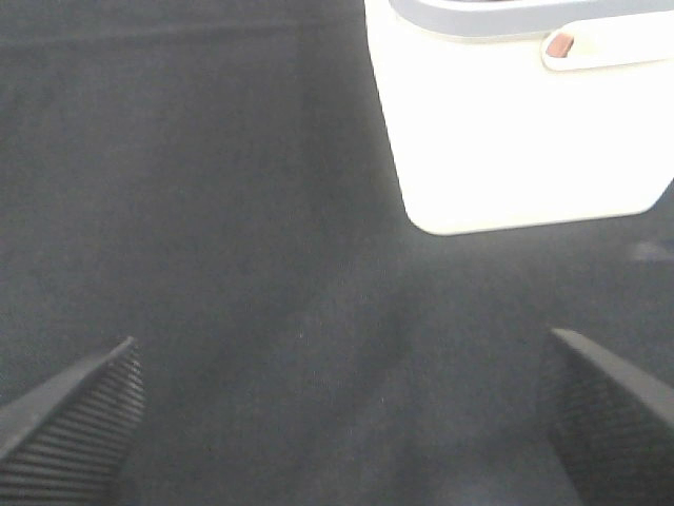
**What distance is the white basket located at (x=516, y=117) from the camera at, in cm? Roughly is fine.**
34

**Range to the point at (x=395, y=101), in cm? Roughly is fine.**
37

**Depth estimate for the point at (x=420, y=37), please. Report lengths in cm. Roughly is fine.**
31

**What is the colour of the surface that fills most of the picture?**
Dark grey to black

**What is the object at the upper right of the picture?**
It is a white container with a grey rim and a handle.

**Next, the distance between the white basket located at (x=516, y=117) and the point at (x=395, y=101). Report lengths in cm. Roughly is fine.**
8

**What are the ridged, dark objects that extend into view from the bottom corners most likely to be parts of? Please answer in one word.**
Gripper

